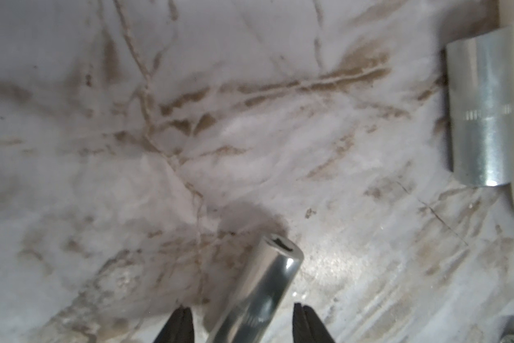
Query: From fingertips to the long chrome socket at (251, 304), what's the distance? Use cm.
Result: 0.7 cm
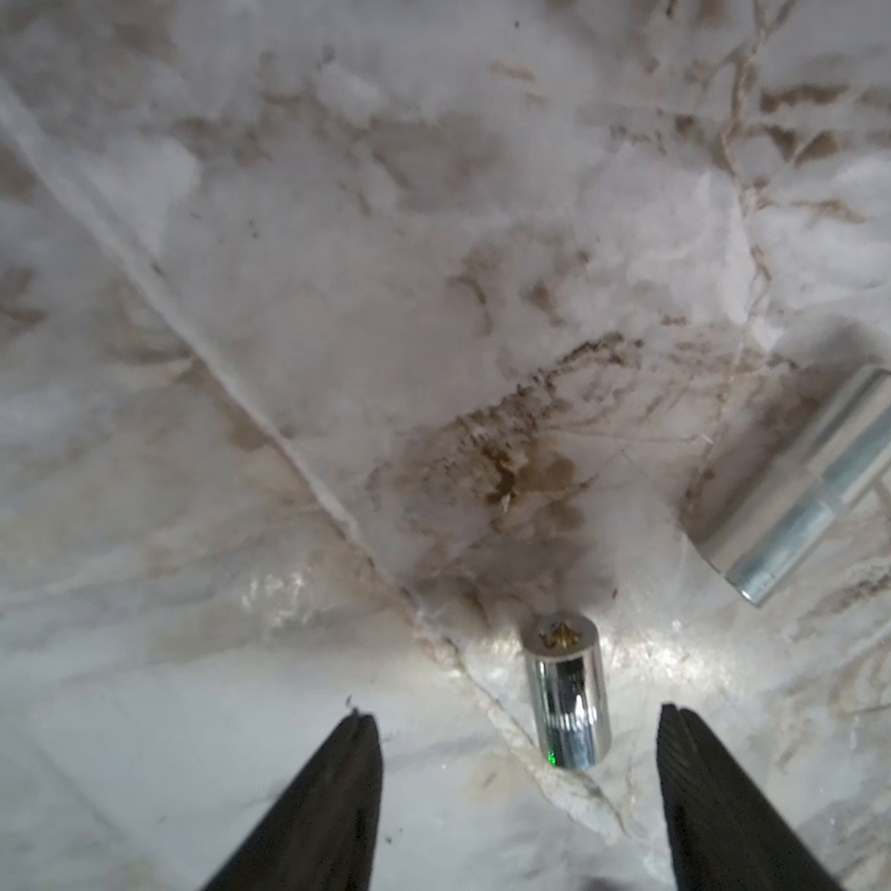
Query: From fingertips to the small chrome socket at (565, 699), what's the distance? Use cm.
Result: 1.2 cm
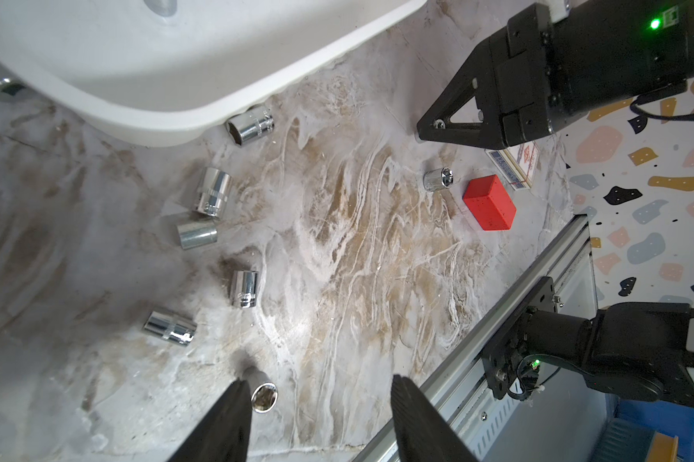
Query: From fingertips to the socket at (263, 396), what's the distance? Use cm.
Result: 7.6 cm
